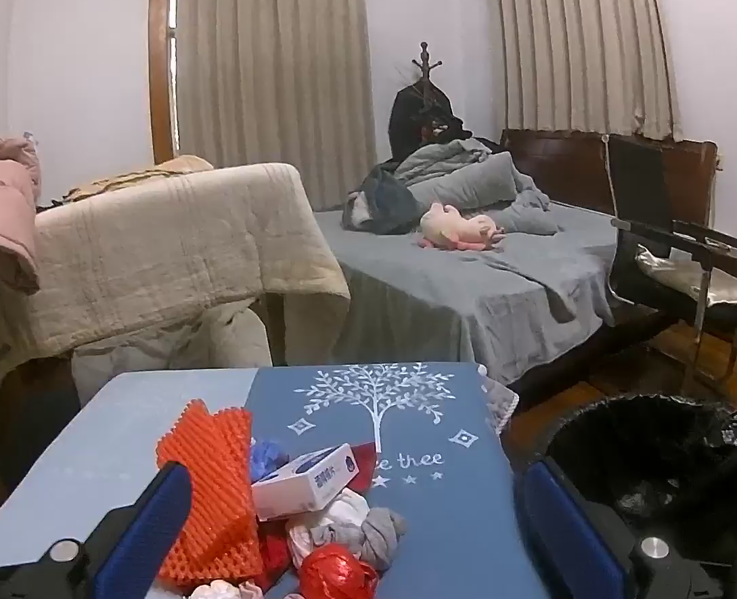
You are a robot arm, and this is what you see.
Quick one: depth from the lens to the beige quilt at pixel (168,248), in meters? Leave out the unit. 0.734
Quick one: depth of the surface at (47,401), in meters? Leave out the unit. 1.386
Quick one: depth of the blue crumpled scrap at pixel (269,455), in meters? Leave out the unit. 0.331
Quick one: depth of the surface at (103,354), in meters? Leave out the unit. 1.795
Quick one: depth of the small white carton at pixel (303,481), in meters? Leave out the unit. 0.276
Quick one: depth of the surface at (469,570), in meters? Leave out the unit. 0.271
